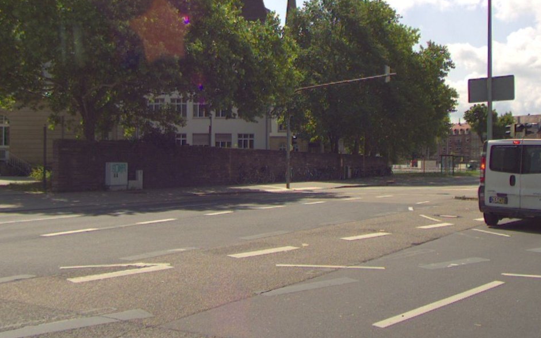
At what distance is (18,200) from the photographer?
63.8 feet

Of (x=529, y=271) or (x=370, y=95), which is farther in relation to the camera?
(x=370, y=95)

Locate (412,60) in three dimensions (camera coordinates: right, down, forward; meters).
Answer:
(14.13, -10.58, 58.77)

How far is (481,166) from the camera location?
13.3 meters

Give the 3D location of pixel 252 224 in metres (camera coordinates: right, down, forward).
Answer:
(-0.42, 1.16, 12.44)

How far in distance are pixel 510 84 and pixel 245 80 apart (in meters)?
12.9

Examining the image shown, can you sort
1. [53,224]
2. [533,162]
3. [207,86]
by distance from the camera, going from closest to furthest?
[53,224]
[533,162]
[207,86]

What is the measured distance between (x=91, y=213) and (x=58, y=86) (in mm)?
15833

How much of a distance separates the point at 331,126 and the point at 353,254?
4472cm

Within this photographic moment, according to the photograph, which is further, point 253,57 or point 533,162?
point 253,57

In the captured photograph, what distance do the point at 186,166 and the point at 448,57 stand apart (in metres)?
36.5

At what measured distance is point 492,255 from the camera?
29.5 feet

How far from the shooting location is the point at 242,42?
2719 cm

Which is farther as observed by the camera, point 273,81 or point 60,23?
point 273,81

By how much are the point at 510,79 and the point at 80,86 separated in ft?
68.4

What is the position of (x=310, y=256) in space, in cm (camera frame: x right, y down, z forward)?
(56, 123, 849)

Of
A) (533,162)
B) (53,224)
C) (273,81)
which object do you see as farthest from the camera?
(273,81)

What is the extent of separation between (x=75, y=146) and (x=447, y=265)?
21.0 meters

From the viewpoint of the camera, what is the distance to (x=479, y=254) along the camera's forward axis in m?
9.05

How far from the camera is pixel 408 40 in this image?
61526 mm

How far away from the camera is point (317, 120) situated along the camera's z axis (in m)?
48.9

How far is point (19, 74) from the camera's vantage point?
2839 cm

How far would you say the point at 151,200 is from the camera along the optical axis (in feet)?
68.1
